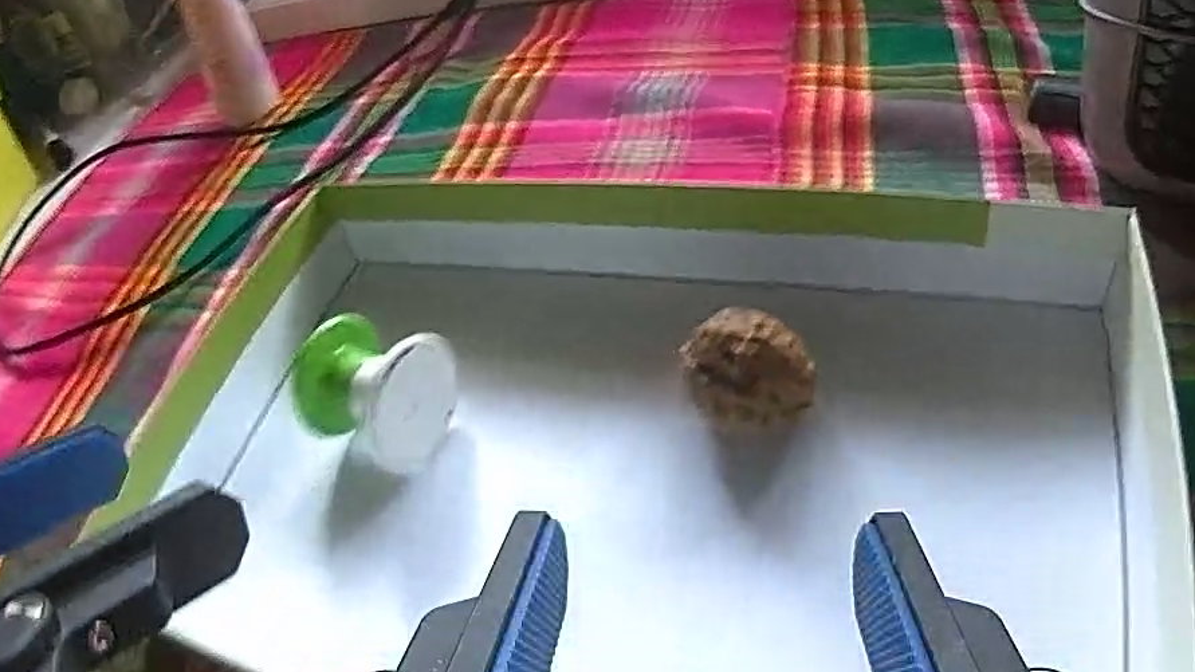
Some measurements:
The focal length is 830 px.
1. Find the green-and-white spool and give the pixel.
column 374, row 395
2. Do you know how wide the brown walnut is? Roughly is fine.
Approx. 0.03 meters
